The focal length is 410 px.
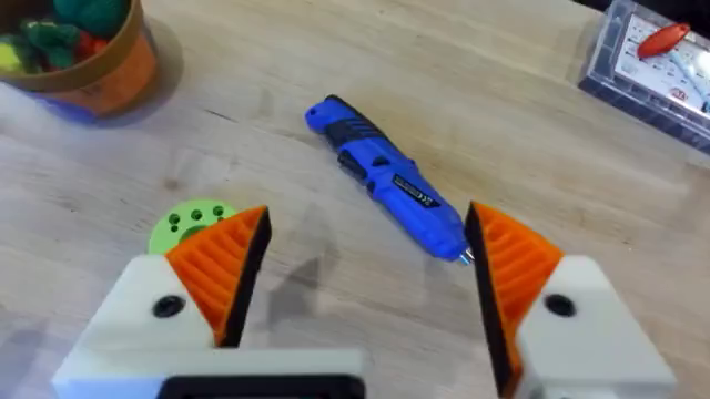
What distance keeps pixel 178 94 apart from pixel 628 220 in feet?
1.67

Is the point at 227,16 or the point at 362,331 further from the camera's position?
the point at 227,16

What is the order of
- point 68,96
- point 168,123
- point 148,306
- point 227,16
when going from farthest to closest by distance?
point 227,16 → point 168,123 → point 68,96 → point 148,306

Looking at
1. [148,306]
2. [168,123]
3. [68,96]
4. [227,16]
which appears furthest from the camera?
[227,16]

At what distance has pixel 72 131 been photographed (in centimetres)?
39.5

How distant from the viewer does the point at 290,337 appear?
368 mm

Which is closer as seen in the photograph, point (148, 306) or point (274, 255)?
point (148, 306)

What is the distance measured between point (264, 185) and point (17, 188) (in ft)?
0.73

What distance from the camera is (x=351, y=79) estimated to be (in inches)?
17.95

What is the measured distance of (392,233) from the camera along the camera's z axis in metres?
0.41

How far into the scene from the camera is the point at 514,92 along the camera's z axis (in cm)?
48.1

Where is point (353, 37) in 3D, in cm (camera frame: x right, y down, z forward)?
(-0.8, -18.2, 47.2)

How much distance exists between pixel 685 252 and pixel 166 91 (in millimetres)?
588

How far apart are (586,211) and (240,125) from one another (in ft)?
1.27

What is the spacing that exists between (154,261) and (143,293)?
0.63 inches

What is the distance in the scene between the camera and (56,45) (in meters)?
0.31

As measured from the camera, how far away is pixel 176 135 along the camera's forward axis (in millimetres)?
409

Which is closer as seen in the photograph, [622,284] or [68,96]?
[68,96]

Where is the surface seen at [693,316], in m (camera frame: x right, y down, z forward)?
(0.354, 0.131, 0.429)

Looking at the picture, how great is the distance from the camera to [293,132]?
16.82 inches

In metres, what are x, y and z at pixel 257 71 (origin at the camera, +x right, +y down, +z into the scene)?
(-0.111, -0.133, 0.443)

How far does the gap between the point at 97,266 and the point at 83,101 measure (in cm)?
14.6

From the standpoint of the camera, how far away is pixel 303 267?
0.39m
